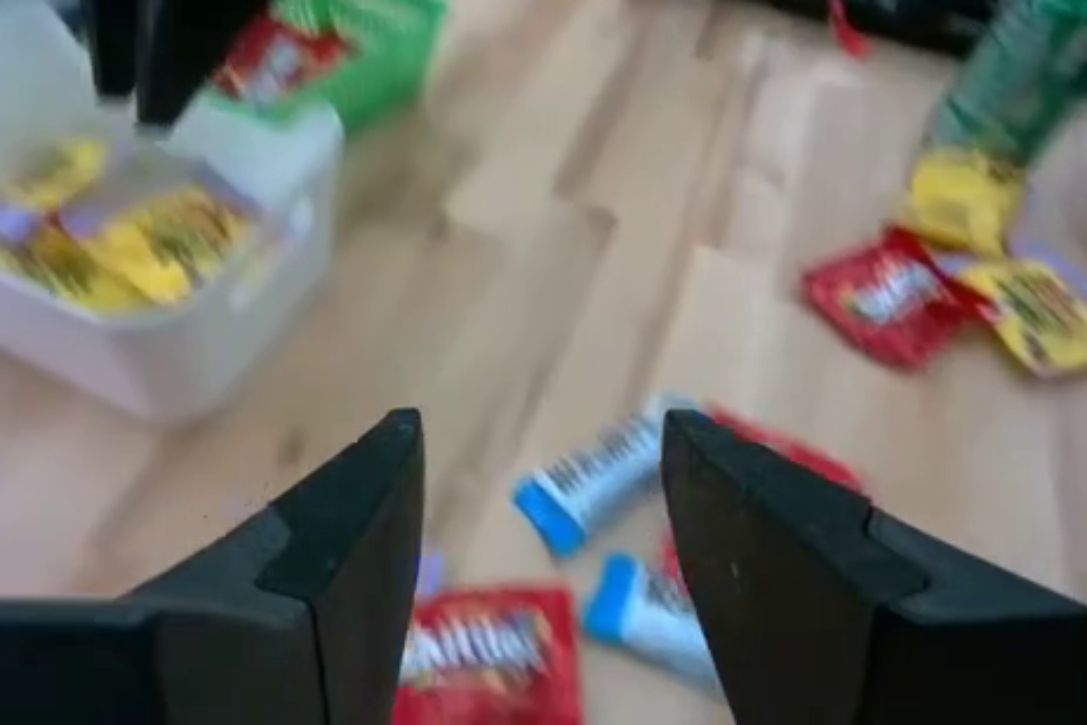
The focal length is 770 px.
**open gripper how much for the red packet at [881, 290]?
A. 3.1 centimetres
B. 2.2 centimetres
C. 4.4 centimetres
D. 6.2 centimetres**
D

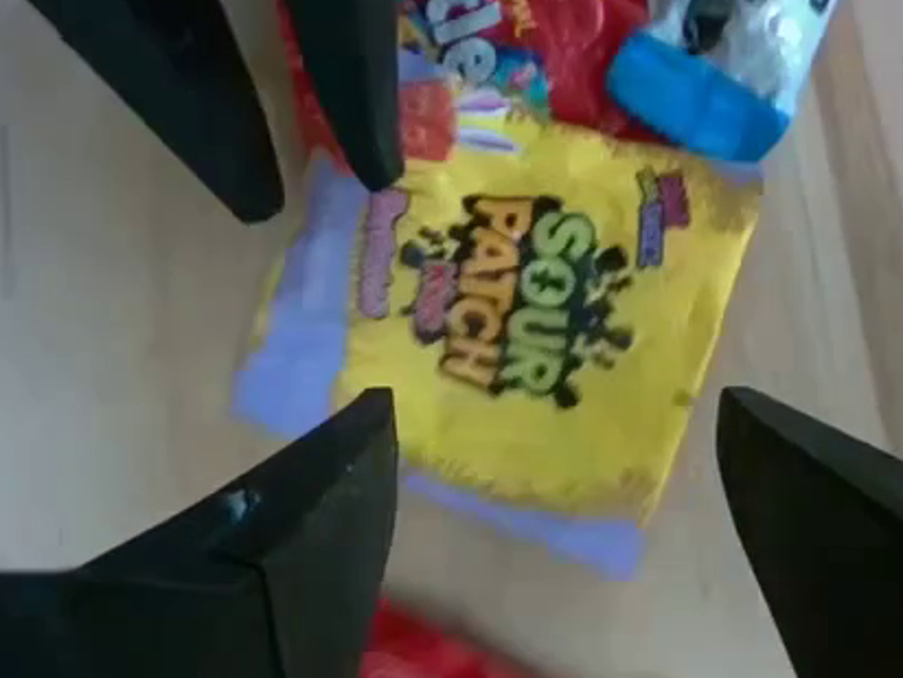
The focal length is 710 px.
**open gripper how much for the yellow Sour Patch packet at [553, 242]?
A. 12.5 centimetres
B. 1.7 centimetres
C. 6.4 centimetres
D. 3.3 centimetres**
C

